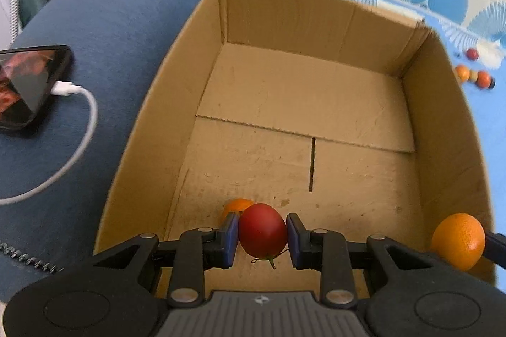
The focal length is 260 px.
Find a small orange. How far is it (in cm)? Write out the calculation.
Position in the image: (235, 203)
Edges: (222, 214), (249, 199)
Span in pixels = sqrt((249 - 222)^2 + (214 - 199)^2) = 31 px
Real span ≈ 2.7 cm
Distance = focal length * real span / span in pixels = 260 * 2.7 / 31 = 22.6 cm
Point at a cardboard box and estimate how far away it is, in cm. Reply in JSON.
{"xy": [326, 109], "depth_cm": 31.4}
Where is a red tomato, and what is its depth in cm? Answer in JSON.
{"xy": [261, 225], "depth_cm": 13.1}
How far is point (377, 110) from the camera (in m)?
0.32
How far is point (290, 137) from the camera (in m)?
0.29
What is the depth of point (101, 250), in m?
0.13
